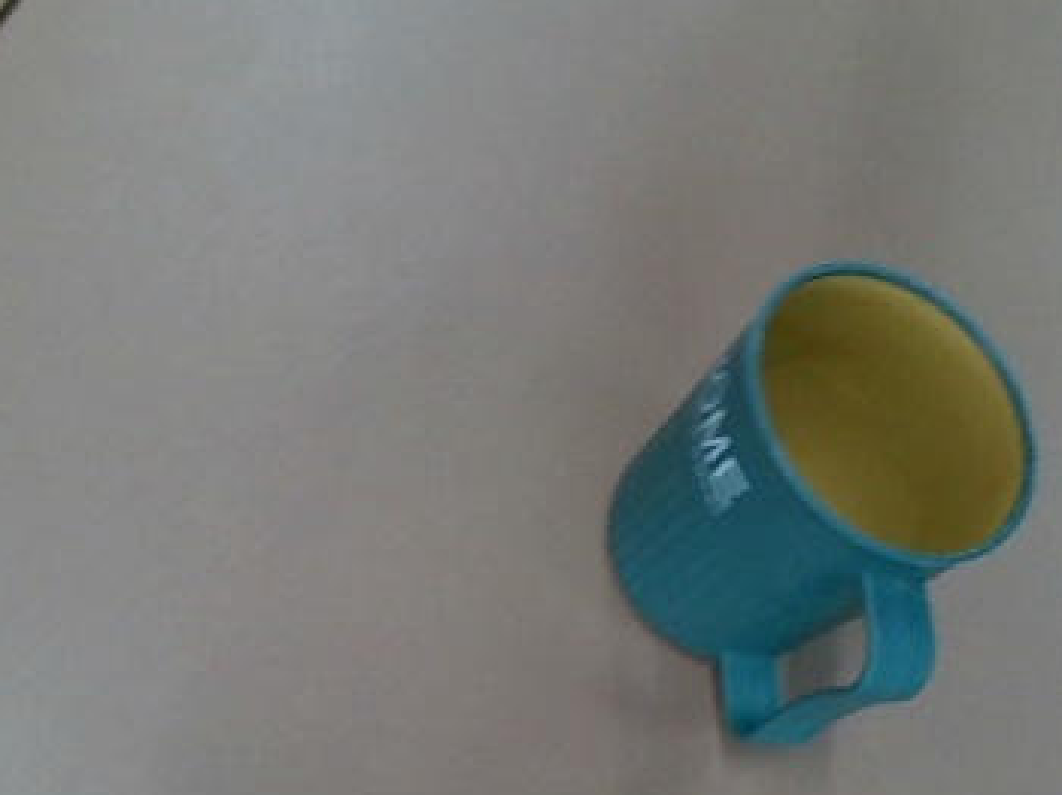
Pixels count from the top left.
Prompt: Where should a robot be, right or left of the teal handle, to push it away from the side edge of the picture it's nearest?
Response: Right

Prompt: If rows were numbered upward starting from the bottom edge, which of the cup or the teal handle would be in a higher-numbered row?
Response: The cup

Prompt: If this photo were printed on thin paper and viewed from the back against a light, which side would the cup be on, right or left?
Response: Left

Prompt: Suppose the cup and a cup placed at the exact middle of the image trade positions. Which way does the cup travel, right or left?
Response: Right

Prompt: Assuming x increases rightward, does the teal handle have a smaller x-coordinate than the image's centre pixel?
Response: No

